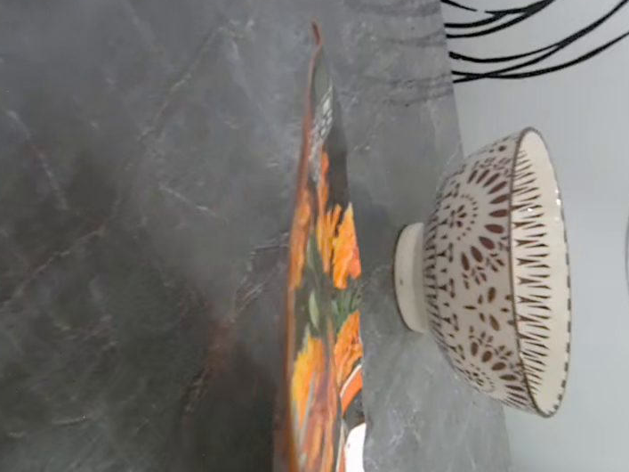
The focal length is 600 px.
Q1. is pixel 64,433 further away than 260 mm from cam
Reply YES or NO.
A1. NO.

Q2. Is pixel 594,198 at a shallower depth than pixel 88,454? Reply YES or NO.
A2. NO.

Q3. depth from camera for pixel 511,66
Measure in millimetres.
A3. 410 mm.

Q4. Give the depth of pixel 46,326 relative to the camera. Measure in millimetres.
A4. 120 mm.

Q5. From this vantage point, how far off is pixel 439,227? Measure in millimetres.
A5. 242 mm.

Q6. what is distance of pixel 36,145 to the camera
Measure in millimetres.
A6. 122 mm.

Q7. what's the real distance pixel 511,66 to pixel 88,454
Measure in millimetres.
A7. 367 mm.

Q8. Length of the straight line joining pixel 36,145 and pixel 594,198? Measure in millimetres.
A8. 374 mm.

